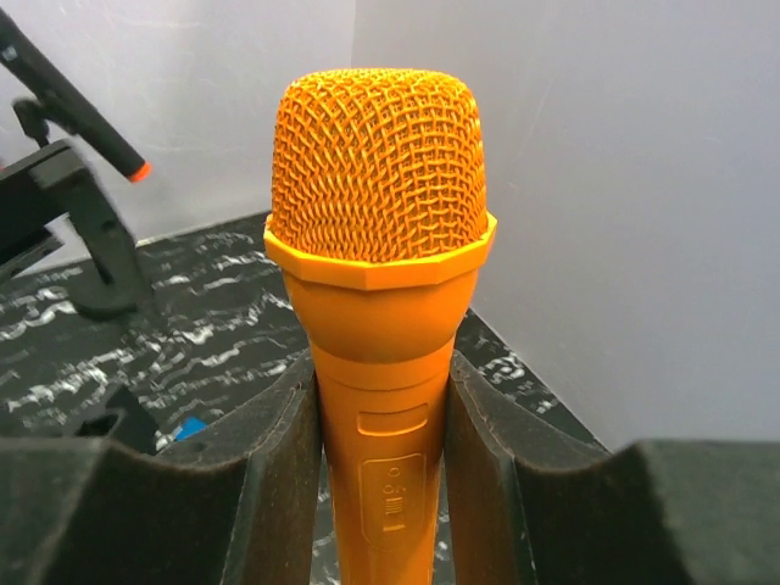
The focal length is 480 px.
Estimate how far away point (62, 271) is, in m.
0.749
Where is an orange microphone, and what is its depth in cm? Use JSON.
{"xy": [380, 228], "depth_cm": 8.5}
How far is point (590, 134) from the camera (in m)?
0.558
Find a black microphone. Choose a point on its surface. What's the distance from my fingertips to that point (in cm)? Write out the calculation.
Where the fingertips would meet: pixel (385, 361), depth ≈ 14.9 cm
Black microphone: pixel (63, 104), depth ≈ 50.6 cm
Forward = object depth - fingertip depth = 50.6 - 14.9 = 35.7 cm
Right of the fingertips ≈ -34.9 cm
Down from the fingertips ≈ -22.7 cm
Straight-line distance = √(forward² + right² + down²) = √(35.7² + (-34.9)² + (-22.7)²) = 54.8 cm
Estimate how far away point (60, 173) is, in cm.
22.3
